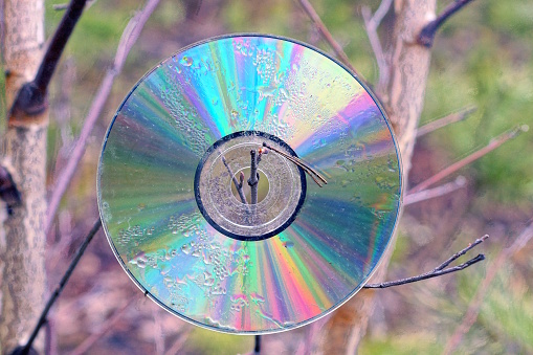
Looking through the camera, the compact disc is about 0.317 metres away.
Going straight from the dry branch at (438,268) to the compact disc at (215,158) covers 0.098 metres.
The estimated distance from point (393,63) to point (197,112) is 0.154 metres.
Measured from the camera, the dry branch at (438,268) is 0.306 metres away.
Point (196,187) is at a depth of 0.314 metres.
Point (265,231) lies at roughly 0.315 metres from the camera.
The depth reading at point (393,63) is 0.431 metres.
